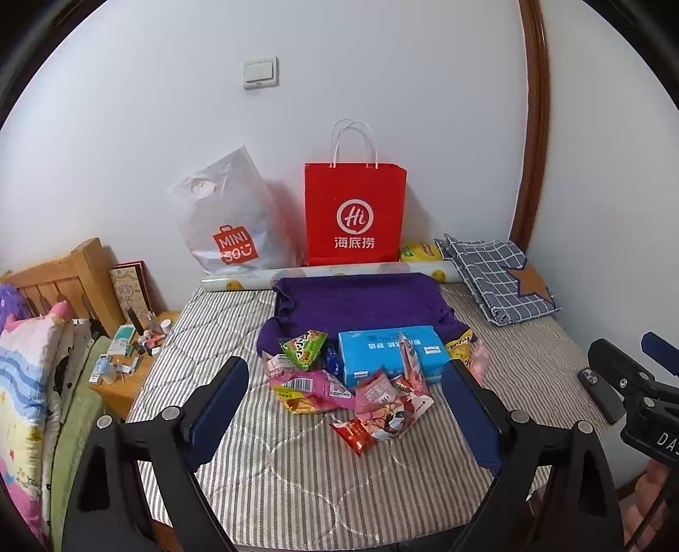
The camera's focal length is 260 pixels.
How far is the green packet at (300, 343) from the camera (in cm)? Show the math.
Physical size ≈ 5.4 cm
Edges: (291, 361), (309, 329)
Apparent size = √((309 - 291)² + (361 - 329)²) = 37 px
Depth = focal length × physical size / apparent size = 260 × 5.4 / 37 = 37.9 cm
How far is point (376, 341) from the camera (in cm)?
37.5
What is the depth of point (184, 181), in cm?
44.7
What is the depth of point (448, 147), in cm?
60.5
